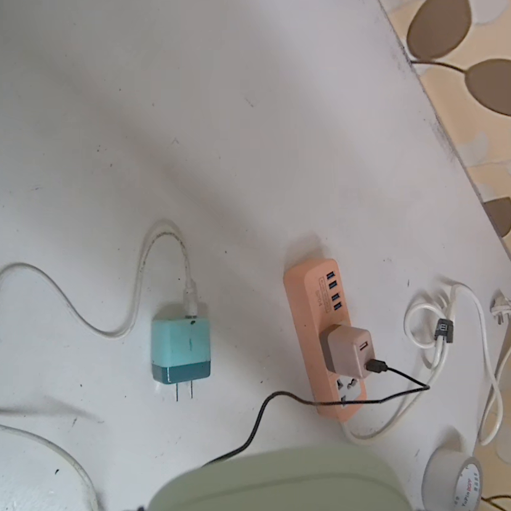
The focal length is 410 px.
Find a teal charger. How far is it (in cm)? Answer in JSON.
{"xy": [178, 336], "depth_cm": 30.8}
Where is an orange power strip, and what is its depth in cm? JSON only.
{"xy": [314, 287], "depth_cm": 39.2}
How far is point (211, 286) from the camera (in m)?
0.35
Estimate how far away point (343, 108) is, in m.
0.45
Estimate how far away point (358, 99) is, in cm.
46.5
